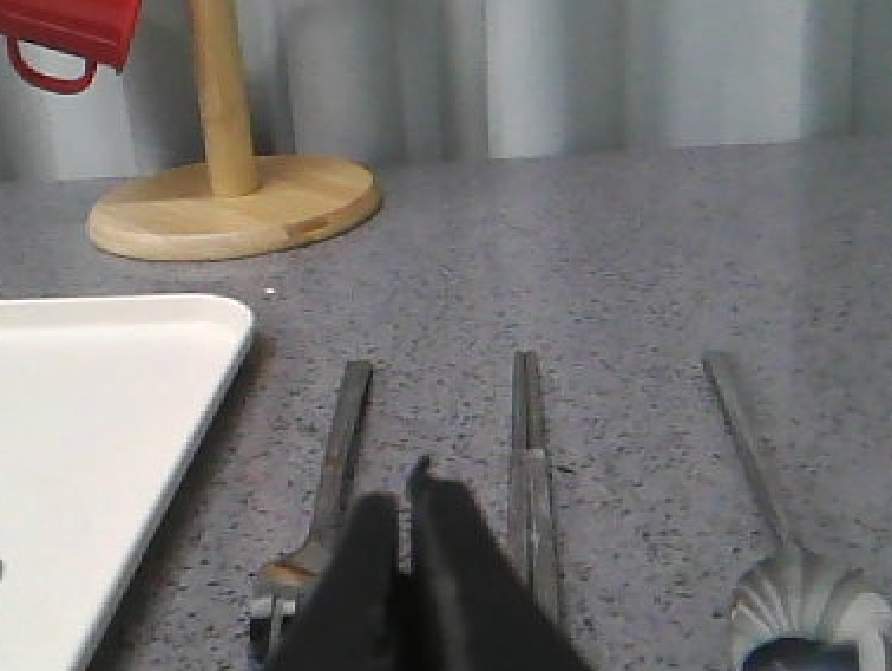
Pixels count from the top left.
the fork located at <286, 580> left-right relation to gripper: left
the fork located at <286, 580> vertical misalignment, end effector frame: down: 9.6 cm
